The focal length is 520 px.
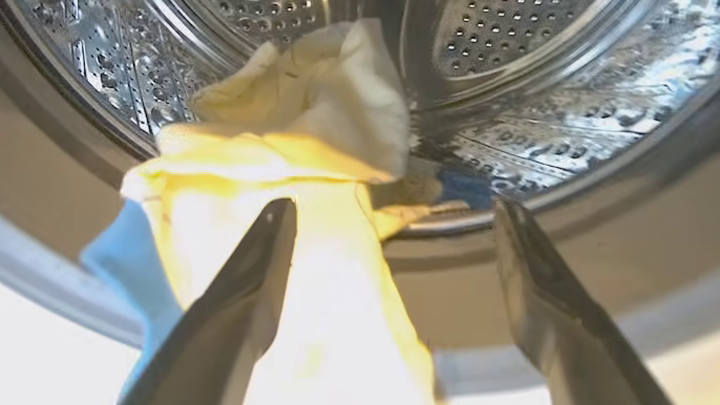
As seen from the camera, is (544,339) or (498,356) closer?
(544,339)

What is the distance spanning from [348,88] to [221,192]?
0.093 metres

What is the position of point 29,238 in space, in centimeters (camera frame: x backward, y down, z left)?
(-17.5, 1.2, 10.7)

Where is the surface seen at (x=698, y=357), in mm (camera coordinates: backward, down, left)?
(-180, 55, -120)

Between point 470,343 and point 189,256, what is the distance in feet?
0.343

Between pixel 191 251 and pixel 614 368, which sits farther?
pixel 191 251

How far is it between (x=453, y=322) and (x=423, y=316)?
0.012 m

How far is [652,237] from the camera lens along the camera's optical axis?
173mm

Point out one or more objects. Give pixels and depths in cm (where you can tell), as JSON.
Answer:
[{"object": "grey gasket", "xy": [668, 224], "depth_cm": 17.0}, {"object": "clothes", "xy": [290, 119]}]

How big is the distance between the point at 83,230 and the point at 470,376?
152 mm

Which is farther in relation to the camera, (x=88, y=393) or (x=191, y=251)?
(x=88, y=393)

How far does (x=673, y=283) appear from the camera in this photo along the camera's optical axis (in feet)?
0.523

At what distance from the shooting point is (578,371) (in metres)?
0.070

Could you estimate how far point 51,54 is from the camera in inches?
8.41

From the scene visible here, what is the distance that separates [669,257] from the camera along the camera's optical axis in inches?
6.45

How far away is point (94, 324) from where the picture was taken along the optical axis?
202 millimetres

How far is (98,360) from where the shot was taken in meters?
0.218

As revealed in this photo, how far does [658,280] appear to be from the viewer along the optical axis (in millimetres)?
164
